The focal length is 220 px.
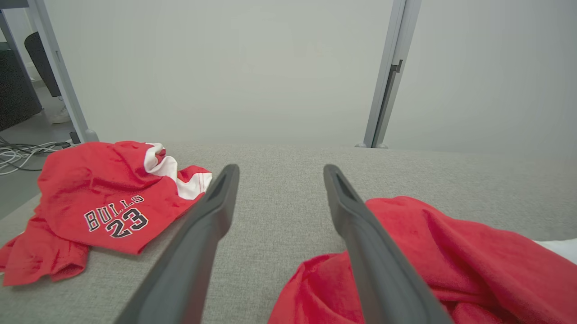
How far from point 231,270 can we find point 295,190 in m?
0.131

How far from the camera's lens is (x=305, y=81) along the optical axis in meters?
0.646

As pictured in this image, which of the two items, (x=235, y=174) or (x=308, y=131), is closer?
(x=235, y=174)

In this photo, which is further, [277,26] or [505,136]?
[505,136]

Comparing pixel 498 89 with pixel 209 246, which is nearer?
pixel 209 246

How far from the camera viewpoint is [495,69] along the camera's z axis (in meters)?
0.592

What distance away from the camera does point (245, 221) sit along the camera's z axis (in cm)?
24.7

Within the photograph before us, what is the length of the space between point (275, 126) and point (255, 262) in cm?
55.5

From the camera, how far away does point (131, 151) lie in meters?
0.281

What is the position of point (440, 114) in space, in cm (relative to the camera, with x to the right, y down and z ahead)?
(47.3, -13.0, 66.8)

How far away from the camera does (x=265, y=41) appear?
1.977 feet

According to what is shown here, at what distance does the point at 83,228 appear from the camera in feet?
0.717

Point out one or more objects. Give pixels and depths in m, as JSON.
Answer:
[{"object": "garment", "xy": [450, 251], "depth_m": 0.162}]

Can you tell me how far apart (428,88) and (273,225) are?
0.645 metres

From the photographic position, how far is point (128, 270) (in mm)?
194

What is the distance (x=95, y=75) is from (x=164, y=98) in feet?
0.763

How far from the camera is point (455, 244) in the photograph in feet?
0.520

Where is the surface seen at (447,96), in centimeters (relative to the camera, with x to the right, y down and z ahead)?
(47.9, -17.6, 64.1)
